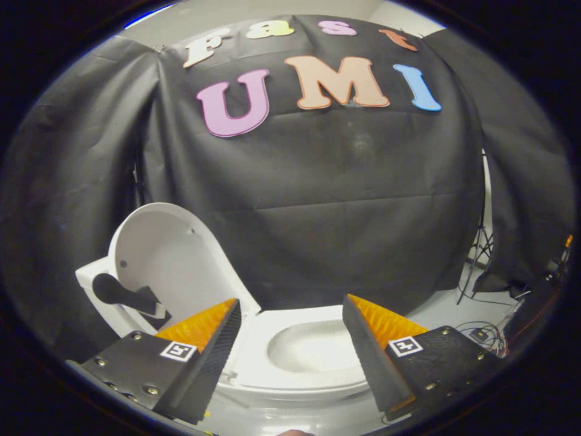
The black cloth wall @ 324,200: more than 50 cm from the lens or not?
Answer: Yes.
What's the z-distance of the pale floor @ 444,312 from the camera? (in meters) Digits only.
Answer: 0.692
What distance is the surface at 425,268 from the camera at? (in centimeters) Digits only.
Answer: 69.0
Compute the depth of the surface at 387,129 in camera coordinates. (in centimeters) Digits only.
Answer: 61.5
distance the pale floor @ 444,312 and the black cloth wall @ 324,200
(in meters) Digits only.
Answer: 0.943
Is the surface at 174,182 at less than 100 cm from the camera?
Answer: Yes.
